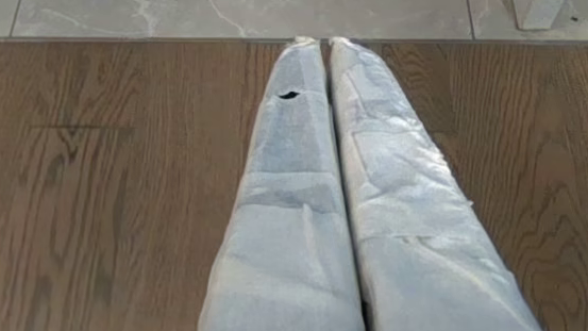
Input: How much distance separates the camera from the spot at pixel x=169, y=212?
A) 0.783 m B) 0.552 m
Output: A
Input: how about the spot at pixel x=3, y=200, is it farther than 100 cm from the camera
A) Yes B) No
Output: B
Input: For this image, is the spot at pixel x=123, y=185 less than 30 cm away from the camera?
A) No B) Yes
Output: A
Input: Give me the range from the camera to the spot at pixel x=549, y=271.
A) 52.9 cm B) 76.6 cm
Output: B
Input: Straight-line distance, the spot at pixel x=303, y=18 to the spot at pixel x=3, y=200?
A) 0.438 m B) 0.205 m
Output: A
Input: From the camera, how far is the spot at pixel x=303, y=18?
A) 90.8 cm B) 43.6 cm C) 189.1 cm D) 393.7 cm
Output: A
